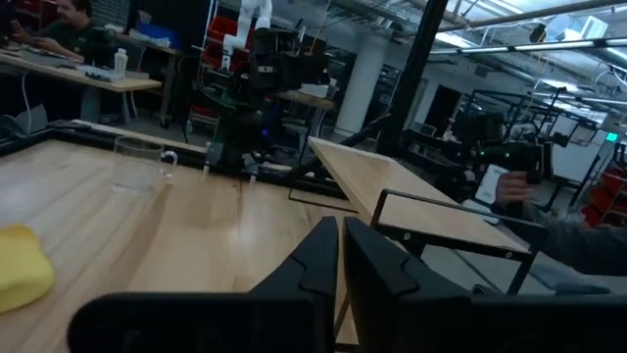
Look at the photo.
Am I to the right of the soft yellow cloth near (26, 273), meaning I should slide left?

yes

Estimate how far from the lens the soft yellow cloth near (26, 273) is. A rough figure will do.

around 275mm

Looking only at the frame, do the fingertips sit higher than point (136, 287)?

yes

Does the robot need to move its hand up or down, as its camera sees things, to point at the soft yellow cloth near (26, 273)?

down

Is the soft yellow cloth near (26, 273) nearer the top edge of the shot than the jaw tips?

no

